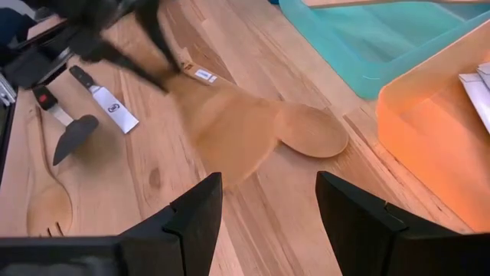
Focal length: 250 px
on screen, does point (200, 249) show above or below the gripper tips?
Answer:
Below.
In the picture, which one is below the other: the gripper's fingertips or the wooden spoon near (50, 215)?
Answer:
The wooden spoon near (50, 215).
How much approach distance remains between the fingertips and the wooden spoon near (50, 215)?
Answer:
17.0 cm.
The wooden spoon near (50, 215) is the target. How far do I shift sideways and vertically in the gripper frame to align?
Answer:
Left by 27.4 cm, down by 15.1 cm.
